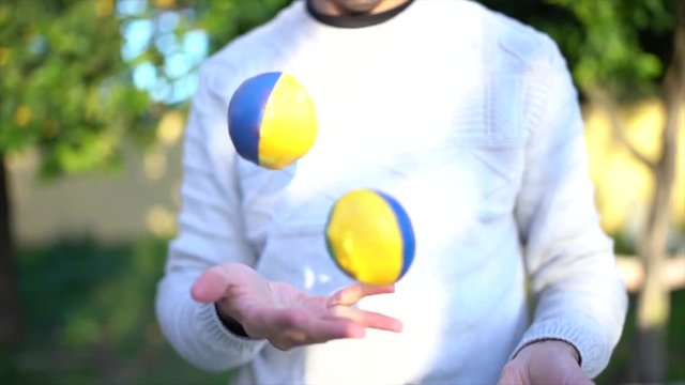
1. Could you estimate how far the blue and yellow ball near (272, 120) is from the camera? Roughly is fine.
106 cm.
2. Could you estimate how far the spot at pixel (269, 325) is from the camera? Roughly is fine.
101 cm.
3. Could you estimate how far the spot at pixel (559, 275) is from the camera? Roughly is fine.
120 cm.
4. Could you estimate how far the spot at pixel (302, 65) is from the camera? Roughly is fine.
121 cm.
5. Could you estimate how far the spot at pixel (416, 37) is from the camera? Roughly is fine.
120 cm.
